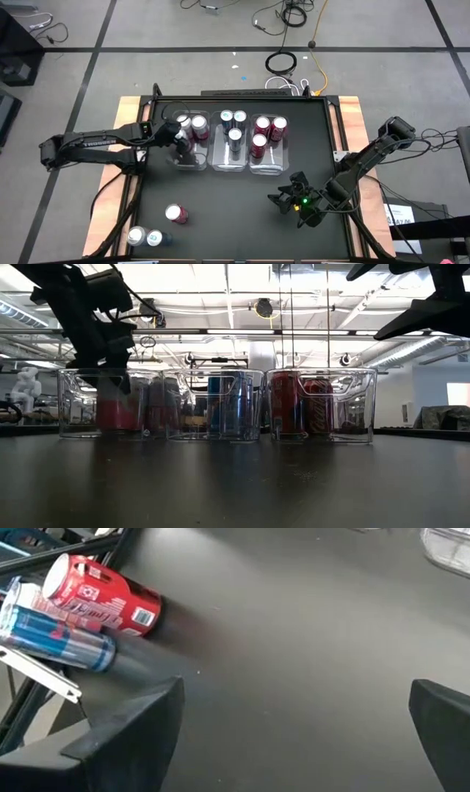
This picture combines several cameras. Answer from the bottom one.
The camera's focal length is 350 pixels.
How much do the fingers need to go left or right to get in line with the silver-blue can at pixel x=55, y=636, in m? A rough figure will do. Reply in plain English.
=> The lateral move that lines the hand up with the silver-blue can at pixel x=55, y=636 is 0.27 m to the left.
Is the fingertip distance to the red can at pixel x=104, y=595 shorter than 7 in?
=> no
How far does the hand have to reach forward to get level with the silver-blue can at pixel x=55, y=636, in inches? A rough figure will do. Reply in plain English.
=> In the gripper's forward direction, the gap from the tips to the silver-blue can at pixel x=55, y=636 measures 12 in.
